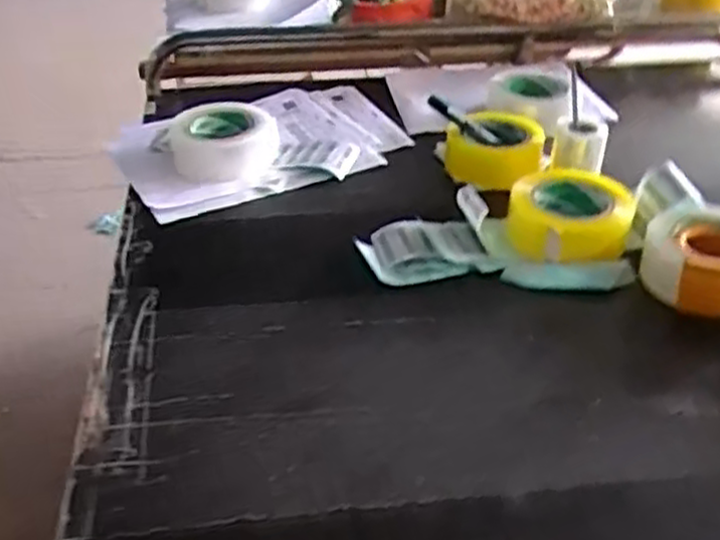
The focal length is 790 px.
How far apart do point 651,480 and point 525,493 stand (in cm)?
9.4

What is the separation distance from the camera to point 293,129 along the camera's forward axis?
1065 mm

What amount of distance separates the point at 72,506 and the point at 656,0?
3.788 feet

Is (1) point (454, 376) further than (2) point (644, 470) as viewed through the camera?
Yes

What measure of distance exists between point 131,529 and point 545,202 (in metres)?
0.531

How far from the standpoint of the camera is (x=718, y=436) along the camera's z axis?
625mm

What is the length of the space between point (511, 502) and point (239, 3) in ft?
3.191

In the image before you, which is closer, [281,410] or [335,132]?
[281,410]

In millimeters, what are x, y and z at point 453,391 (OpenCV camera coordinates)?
(76, 100, 659)

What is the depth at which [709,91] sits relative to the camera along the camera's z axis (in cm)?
135.3

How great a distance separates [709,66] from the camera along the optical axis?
1.337 meters

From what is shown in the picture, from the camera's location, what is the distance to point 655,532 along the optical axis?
21.90 inches

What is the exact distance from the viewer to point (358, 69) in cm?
124.6

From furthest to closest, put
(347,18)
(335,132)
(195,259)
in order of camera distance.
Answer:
(347,18) → (335,132) → (195,259)

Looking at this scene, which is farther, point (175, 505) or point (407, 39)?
point (407, 39)

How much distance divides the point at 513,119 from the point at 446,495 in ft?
1.851

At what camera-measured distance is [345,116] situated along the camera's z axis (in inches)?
43.04

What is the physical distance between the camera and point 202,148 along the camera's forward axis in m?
0.969

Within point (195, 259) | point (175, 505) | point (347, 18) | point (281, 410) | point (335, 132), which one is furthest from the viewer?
point (347, 18)

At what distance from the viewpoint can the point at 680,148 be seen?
134.3 centimetres

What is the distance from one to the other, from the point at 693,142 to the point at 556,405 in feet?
2.819

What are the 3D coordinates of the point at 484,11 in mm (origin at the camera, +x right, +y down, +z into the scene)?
(180, -375, 1151)

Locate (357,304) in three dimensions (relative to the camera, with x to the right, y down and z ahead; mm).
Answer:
(-3, 32, 749)
